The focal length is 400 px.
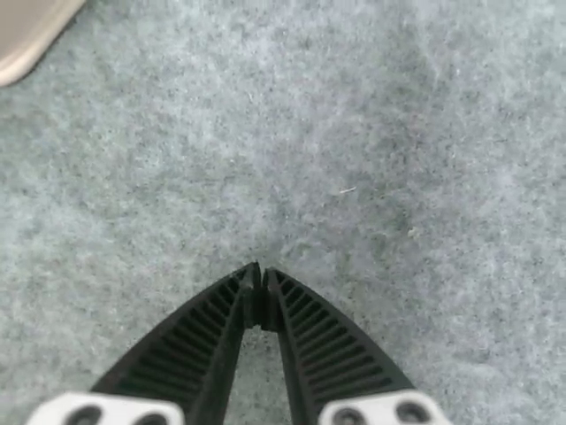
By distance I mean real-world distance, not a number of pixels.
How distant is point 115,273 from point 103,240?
0.012 metres

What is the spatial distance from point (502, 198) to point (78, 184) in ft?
0.531

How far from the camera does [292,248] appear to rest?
0.146 meters

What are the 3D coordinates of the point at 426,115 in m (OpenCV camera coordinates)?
(0.054, -0.039, 0.162)

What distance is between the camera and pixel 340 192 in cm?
15.1

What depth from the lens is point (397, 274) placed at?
15.3cm

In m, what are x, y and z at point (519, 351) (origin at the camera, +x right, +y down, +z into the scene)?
(0.092, 0.056, 0.161)

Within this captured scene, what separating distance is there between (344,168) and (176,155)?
0.204 ft

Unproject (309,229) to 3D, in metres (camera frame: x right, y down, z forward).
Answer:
(0.007, 0.006, 0.148)

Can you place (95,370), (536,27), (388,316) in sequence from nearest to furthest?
(95,370) < (388,316) < (536,27)

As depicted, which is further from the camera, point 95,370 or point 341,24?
point 341,24

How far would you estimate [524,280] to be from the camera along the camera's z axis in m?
0.165

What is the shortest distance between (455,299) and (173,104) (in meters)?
0.129

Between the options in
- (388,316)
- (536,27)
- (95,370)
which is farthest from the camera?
(536,27)

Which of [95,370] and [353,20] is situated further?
[353,20]

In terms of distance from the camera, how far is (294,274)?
14.5cm

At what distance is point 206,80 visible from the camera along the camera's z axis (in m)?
0.145

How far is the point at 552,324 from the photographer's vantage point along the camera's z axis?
166 mm

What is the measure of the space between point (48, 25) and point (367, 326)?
14.8 centimetres

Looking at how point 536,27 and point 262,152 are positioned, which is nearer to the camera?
point 262,152

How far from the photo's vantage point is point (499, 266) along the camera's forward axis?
0.163 m

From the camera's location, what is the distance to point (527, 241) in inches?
6.59

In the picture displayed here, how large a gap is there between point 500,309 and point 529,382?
0.031 metres
